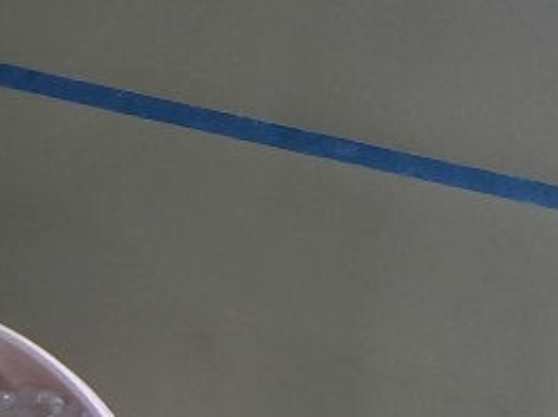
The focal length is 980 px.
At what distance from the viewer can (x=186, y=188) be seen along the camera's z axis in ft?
1.410

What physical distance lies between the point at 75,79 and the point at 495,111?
7.17 inches

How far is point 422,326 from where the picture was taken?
410 millimetres

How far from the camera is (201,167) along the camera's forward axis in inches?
16.93

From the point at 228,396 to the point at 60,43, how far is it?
169 mm

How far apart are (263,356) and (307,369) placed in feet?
0.063

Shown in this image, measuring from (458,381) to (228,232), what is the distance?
11.5 centimetres

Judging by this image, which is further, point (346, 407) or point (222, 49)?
point (222, 49)

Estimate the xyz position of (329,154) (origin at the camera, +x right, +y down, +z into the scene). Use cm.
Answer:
(2.1, -2.3, 42.5)

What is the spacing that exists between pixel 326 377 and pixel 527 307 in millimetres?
88

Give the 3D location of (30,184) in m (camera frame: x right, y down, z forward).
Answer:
(-0.103, -0.011, 0.437)

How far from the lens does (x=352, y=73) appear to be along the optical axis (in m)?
0.428

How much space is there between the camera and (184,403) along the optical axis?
0.418 metres

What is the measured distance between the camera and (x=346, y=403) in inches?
16.14

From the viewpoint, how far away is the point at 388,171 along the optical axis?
0.421 meters

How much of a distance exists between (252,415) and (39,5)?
20.1cm

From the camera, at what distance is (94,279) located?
429 millimetres

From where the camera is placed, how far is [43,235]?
1.424 feet

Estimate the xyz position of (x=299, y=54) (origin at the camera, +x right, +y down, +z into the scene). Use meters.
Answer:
(0.009, -0.068, 0.432)
